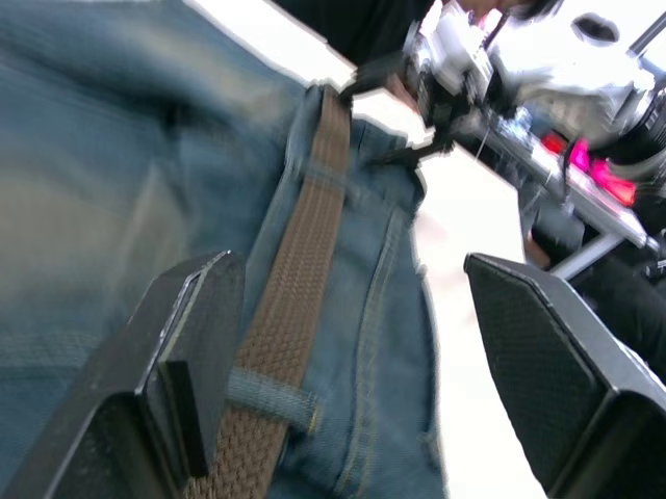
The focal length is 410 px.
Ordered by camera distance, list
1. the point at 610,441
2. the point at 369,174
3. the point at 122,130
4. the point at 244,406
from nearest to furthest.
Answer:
1. the point at 610,441
2. the point at 244,406
3. the point at 122,130
4. the point at 369,174

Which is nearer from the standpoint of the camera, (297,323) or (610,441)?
(610,441)

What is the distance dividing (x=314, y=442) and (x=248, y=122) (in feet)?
0.693

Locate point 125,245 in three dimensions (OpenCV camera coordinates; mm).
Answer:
(-90, -1, 177)

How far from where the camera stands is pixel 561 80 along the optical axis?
0.295 meters

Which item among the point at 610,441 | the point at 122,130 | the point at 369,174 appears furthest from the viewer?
the point at 369,174

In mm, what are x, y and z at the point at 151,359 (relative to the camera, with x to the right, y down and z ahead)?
(-25, 15, 56)

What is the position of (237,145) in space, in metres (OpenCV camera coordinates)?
(-0.059, -0.065, 0.258)

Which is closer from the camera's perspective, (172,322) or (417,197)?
(172,322)

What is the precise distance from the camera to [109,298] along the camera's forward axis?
0.517ft

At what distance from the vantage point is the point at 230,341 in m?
0.085

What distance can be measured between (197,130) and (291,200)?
0.233 ft

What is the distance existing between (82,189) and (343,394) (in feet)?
0.490

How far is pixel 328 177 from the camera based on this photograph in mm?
285

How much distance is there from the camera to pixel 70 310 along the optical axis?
0.147m

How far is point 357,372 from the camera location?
0.625 feet

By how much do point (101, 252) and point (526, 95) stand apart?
0.294m

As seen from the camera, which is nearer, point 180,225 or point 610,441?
point 610,441

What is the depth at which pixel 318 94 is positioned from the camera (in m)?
0.355

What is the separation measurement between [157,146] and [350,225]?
0.123 meters

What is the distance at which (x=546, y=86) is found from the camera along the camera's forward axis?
0.974 feet

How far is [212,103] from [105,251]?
0.469 ft

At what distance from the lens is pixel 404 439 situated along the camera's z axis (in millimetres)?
178
